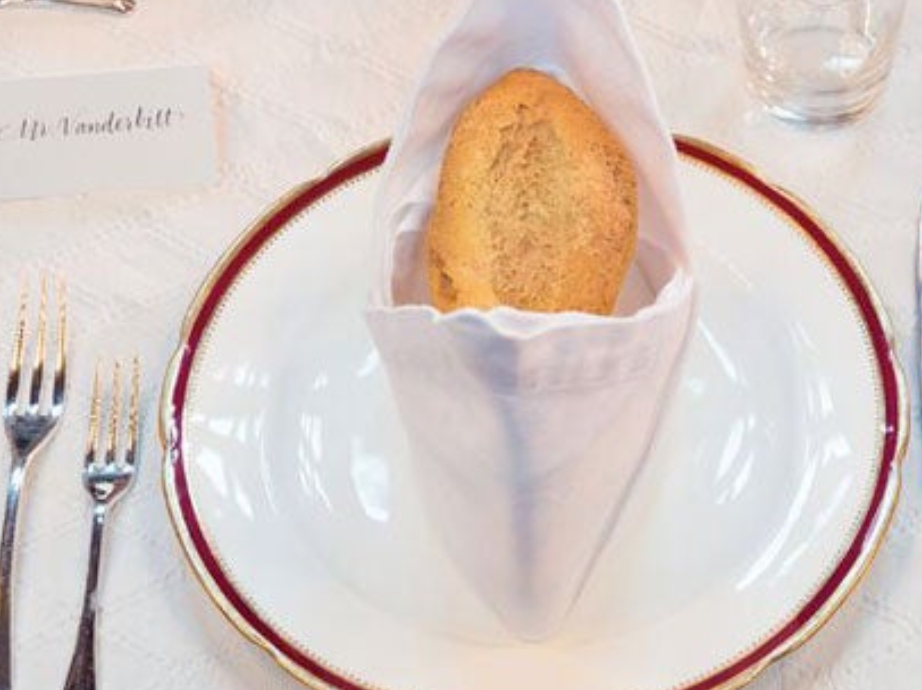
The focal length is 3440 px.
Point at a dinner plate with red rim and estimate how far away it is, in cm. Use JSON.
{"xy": [673, 550], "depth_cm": 123.1}
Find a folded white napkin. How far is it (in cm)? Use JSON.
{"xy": [525, 371], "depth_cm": 110.7}
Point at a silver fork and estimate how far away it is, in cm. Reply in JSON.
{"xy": [23, 434], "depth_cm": 128.9}
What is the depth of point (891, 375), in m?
1.266
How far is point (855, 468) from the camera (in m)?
1.245
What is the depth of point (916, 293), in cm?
132.0
